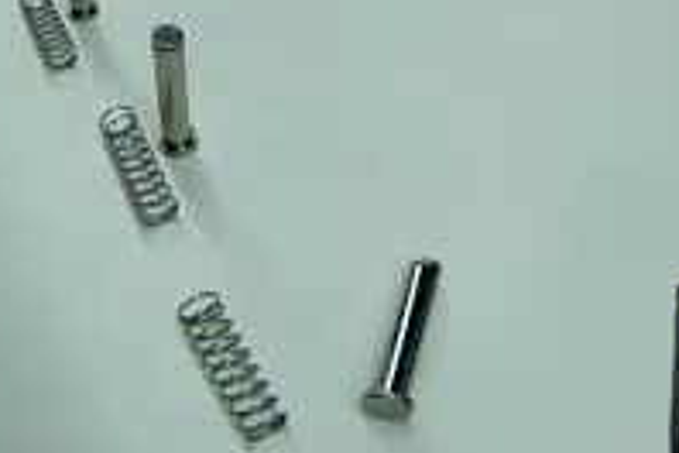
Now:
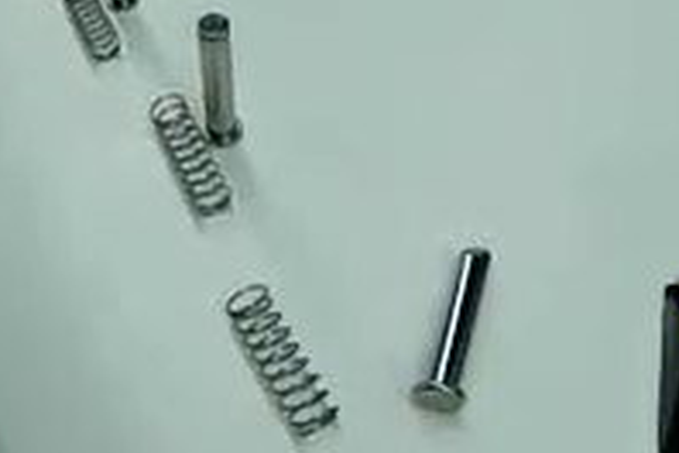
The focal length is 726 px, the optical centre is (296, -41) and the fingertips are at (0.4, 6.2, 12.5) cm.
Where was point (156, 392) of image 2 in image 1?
[109, 396]
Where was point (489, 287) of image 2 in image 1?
[438, 298]
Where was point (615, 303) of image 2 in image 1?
[577, 315]
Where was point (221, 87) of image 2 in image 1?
[175, 98]
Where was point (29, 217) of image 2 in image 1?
out of view
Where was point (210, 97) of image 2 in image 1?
[165, 107]
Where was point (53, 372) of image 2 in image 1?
[12, 375]
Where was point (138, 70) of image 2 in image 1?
[96, 79]
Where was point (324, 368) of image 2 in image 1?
[273, 375]
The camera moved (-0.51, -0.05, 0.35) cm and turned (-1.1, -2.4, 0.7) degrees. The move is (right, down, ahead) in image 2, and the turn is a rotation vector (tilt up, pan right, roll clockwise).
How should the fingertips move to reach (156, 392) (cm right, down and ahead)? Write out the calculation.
Same point in image 1: (109, 396)
Lens distortion: too large to triangulate
Depth ≈ 19.2 cm
Right of the camera ≈ -4.3 cm
Down from the camera ≈ 13.3 cm
From the fingertips = (right, down, depth) - fingertips = (-4.3, 13.3, 19.2) - (0.4, 6.2, 12.5) = (-4.7, 7.1, 6.7) cm
Would the fingertips close on that exact spot? no
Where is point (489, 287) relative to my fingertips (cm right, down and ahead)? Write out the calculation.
Same point in image 1: (438, 298)
Lens distortion: too large to triangulate
Depth ≈ 22.4 cm
Right of the camera ≈ 6.6 cm
Down from the camera ≈ 11.2 cm
From the fingertips = (right, down, depth) - fingertips = (6.6, 11.2, 22.4) - (0.4, 6.2, 12.5) = (6.2, 5.0, 9.9) cm
Would the fingertips close on that exact spot? no
